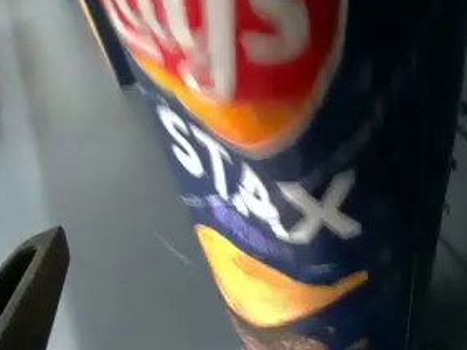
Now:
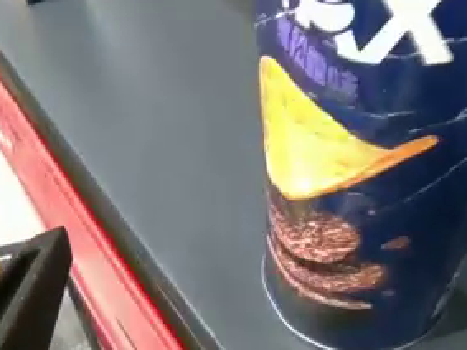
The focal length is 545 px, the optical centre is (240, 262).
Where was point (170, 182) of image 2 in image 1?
out of view
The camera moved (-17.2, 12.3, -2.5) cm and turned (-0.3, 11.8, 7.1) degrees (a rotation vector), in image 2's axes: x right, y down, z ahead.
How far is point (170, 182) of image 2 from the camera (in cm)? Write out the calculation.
Match in image 1: out of view, so can't triangulate
Depth ≈ 24.2 cm
